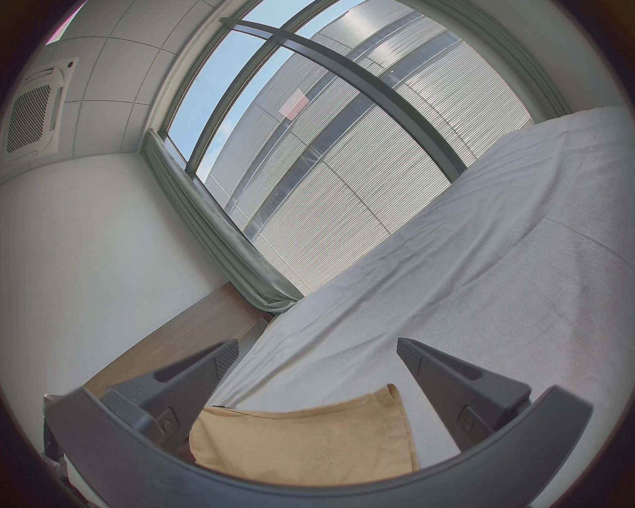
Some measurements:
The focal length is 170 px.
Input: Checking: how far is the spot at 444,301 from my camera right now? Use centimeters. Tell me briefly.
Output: The depth of the spot at 444,301 is 24.0cm.
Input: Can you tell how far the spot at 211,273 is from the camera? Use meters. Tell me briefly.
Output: The camera is separated from the spot at 211,273 by 1.249m.
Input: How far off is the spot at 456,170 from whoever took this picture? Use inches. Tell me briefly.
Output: The range from the camera to the spot at 456,170 is 26.7in.
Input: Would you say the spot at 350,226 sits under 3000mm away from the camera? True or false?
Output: True.
